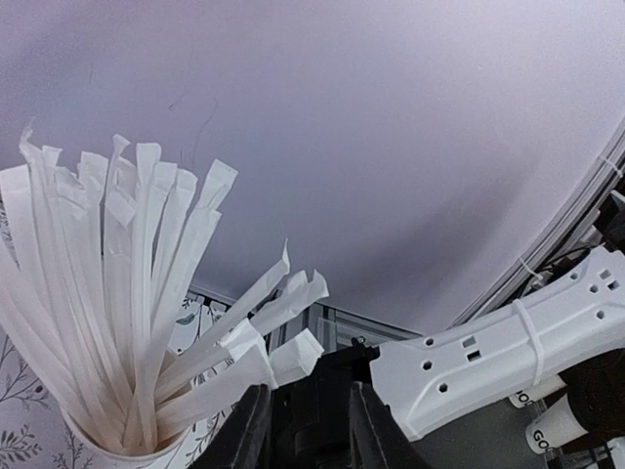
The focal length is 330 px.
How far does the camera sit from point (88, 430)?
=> 14.2 cm
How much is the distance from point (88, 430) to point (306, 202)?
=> 30.4 cm
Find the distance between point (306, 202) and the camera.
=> 37.4 cm
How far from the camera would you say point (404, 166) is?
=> 34.6 cm
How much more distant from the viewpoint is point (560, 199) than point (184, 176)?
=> 20.2 cm
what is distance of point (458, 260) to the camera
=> 41.8 cm
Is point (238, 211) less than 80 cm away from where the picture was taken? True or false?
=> true
